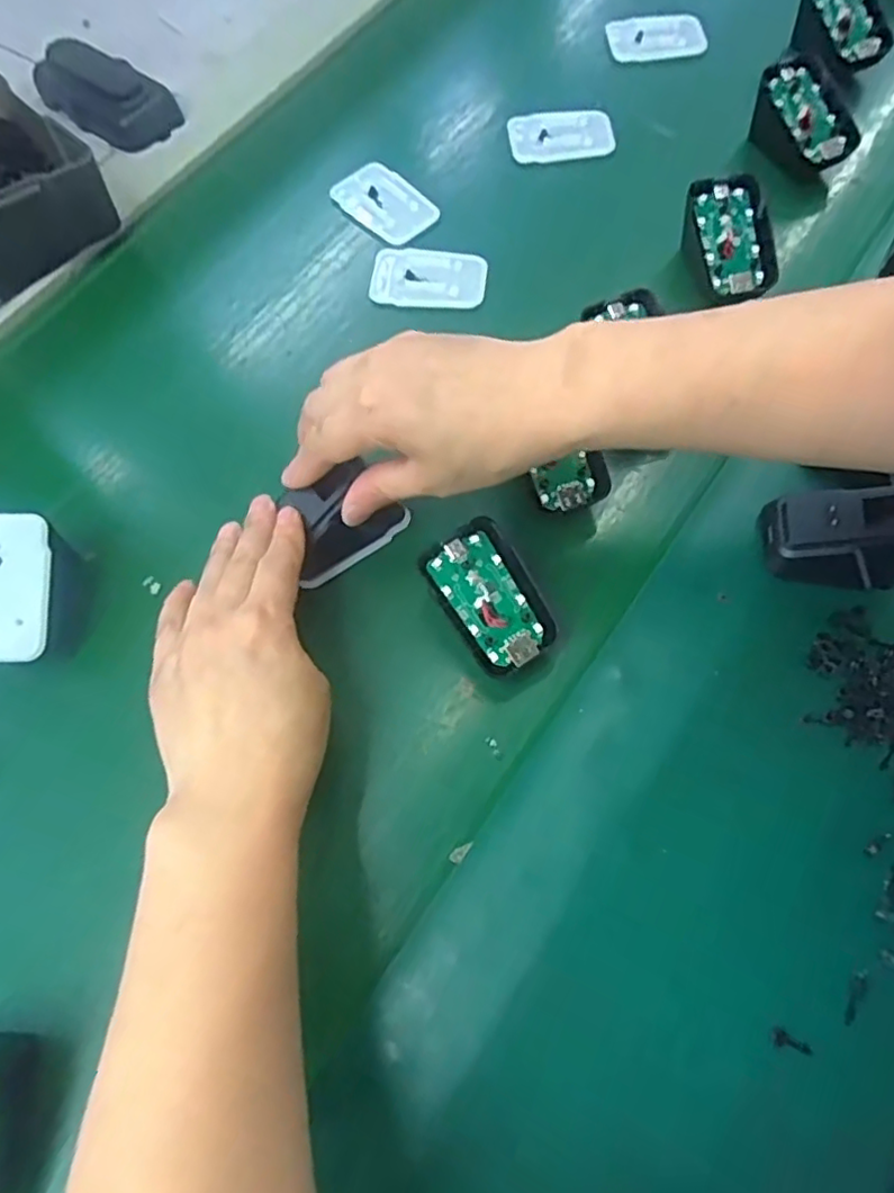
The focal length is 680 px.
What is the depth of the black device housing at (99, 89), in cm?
46.4
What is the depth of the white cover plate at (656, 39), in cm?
49.6
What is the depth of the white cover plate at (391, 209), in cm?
44.6
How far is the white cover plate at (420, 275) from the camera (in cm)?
41.7
